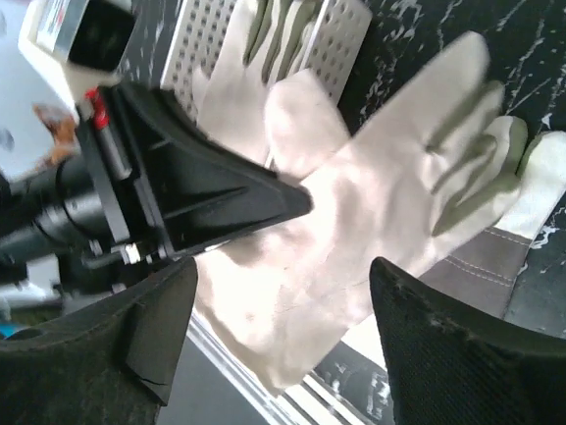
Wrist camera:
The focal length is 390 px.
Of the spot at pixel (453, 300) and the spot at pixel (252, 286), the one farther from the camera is the spot at pixel (252, 286).
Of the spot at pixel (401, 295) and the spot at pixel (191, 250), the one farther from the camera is the spot at pixel (191, 250).
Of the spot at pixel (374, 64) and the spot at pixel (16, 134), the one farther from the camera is the spot at pixel (16, 134).
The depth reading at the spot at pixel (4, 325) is 29.8 in.
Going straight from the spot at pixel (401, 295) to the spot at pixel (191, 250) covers 5.3 in.
